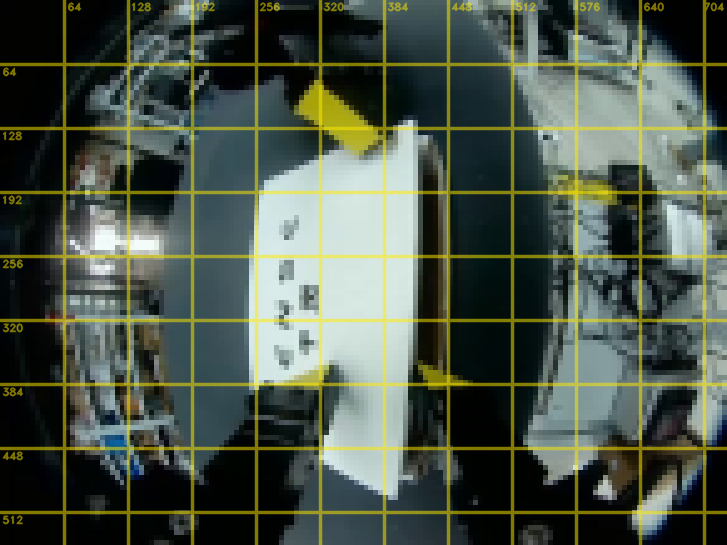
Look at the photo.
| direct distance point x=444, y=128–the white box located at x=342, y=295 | 150 millimetres. |
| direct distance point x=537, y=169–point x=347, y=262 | 145 millimetres. |
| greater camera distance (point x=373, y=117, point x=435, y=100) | Point x=435, y=100. |
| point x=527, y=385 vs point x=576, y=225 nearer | Point x=527, y=385. |
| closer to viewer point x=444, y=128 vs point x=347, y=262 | Point x=347, y=262. |
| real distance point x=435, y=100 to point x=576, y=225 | 801 millimetres. |
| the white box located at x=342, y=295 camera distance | 119 millimetres. |
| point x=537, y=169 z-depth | 125 millimetres. |
